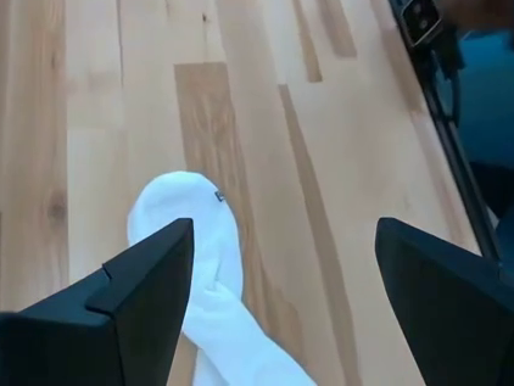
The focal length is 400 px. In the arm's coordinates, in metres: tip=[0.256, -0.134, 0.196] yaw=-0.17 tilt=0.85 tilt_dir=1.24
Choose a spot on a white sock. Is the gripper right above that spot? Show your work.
White sock: at (240, 359)
Where the gripper would land: (215, 320)
Error right in the image ≈ 0.018 m
Error up in the image ≈ -0.023 m
Image right, in the arm's axes = (cos(yaw), sin(yaw)) = (cos(-0.17), sin(-0.17)) = (0.986, -0.169)
Image up, in the arm's axes = (-sin(yaw), cos(yaw)) = (0.169, 0.986)
Move = error right × image right + error up × image up = 0.018 × (0.986, -0.169) + (-0.023) × (0.169, 0.986) = (0.014, -0.026) m
New position = tip + move = (0.256, -0.134) + (0.014, -0.026) = (0.270, -0.160) m
Length of the move = √(0.014² + (-0.026)²) = 0.030 m
Lined up (within 0.02 m)? 0.030 ≥ 0.02, so no
